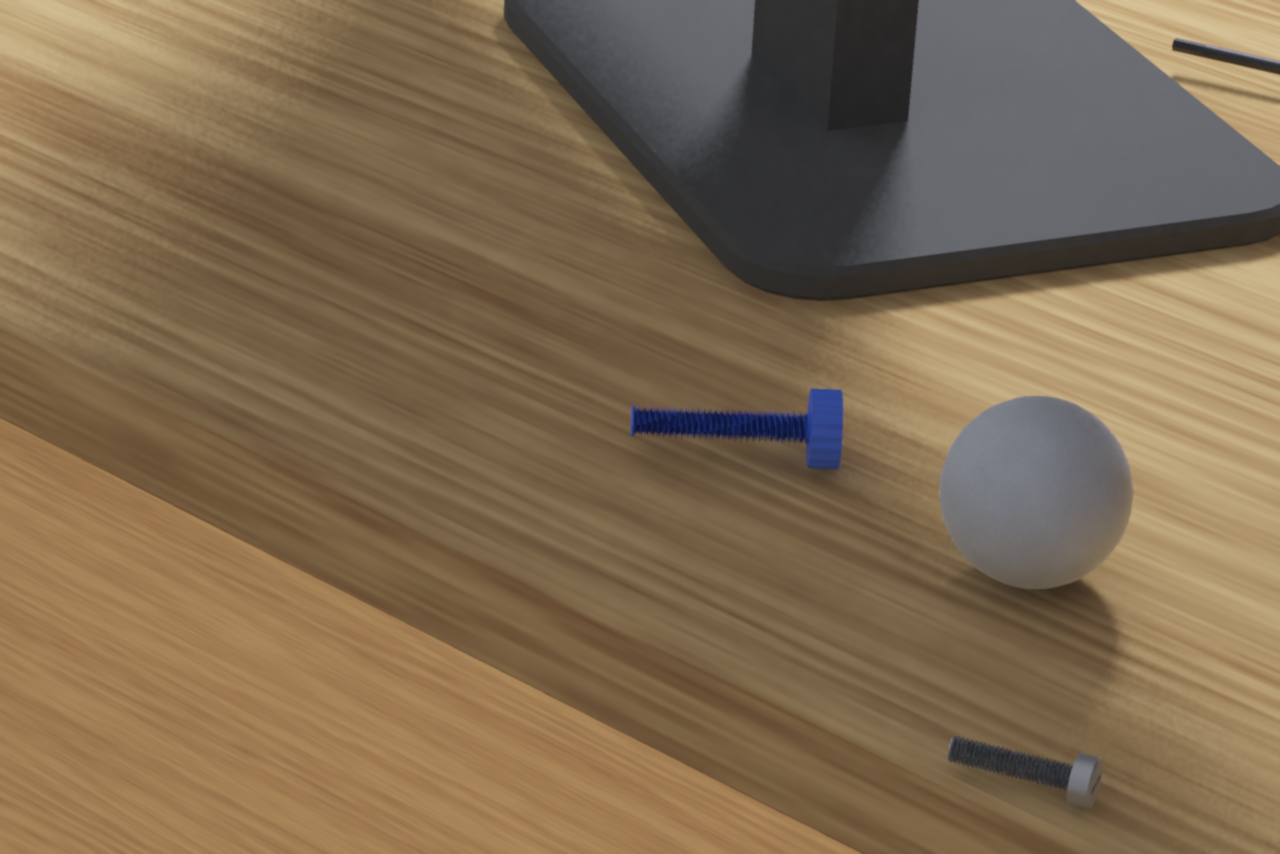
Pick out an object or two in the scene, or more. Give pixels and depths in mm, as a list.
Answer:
- bolt (808, 427): 929 mm

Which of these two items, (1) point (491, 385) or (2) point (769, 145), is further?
(2) point (769, 145)

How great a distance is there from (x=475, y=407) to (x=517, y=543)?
0.219ft

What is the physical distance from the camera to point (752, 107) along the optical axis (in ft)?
3.61

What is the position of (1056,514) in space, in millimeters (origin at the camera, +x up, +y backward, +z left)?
(-19, -863, -93)

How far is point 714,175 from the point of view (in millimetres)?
1057

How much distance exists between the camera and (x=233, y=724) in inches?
84.99

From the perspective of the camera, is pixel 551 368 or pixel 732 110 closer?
pixel 551 368

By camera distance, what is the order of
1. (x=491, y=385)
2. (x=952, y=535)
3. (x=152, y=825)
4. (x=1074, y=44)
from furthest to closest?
(x=152, y=825)
(x=1074, y=44)
(x=491, y=385)
(x=952, y=535)

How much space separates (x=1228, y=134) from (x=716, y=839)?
3.404ft

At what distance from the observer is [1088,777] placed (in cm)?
80.4

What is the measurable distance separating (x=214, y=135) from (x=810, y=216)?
0.573 feet

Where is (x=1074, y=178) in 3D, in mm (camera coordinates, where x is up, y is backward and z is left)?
(68, -1067, -119)

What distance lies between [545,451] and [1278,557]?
0.18m

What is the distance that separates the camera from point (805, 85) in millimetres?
1097

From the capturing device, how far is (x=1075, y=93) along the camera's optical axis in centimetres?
111.9

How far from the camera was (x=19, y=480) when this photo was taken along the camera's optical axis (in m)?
2.39

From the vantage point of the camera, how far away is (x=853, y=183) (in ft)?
3.47
